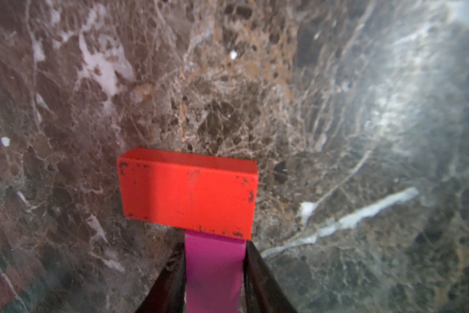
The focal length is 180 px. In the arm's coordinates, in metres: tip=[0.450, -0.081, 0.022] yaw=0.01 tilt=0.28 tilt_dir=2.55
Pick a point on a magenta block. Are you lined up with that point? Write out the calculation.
Magenta block: at (214, 274)
Spot straight below the gripper: (214, 250)
Error right in the picture ~ 0.002 m
Error up in the picture ~ -0.002 m
Picture right, in the arm's axes = (cos(yaw), sin(yaw)) = (cos(0.01), sin(0.01)) = (1.000, 0.010)
Picture up, in the arm's axes = (-sin(yaw), cos(yaw)) = (-0.010, 1.000)
Move = error right * picture right + error up * picture up = 0.002 * (1.000, 0.010) + (-0.002) * (-0.010, 1.000) = (0.002, -0.002) m
Target = tip + move = (0.450, -0.081) + (0.002, -0.002) = (0.452, -0.083) m
Distance to move = sqrt(0.002**2 + (-0.002)**2) = 0.003 m
Lined up (within 0.02 m)? 0.003 < 0.02, so yes
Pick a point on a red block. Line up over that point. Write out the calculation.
Red block: at (187, 192)
Spot straight below the gripper: (214, 250)
Error right in the picture ~ -0.010 m
Error up in the picture ~ 0.039 m
Picture right, in the arm's axes = (cos(yaw), sin(yaw)) = (cos(0.01), sin(0.01)) = (1.000, 0.010)
Picture up, in the arm's axes = (-sin(yaw), cos(yaw)) = (-0.010, 1.000)
Move = error right * picture right + error up * picture up = -0.010 * (1.000, 0.010) + 0.039 * (-0.010, 1.000) = (-0.010, 0.039) m
Target = tip + move = (0.450, -0.081) + (-0.010, 0.039) = (0.440, -0.042) m
Distance to move = sqrt((-0.010)**2 + 0.039**2) = 0.040 m
Lined up before the move (within 0.02 m)? 0.040 >= 0.02, so no
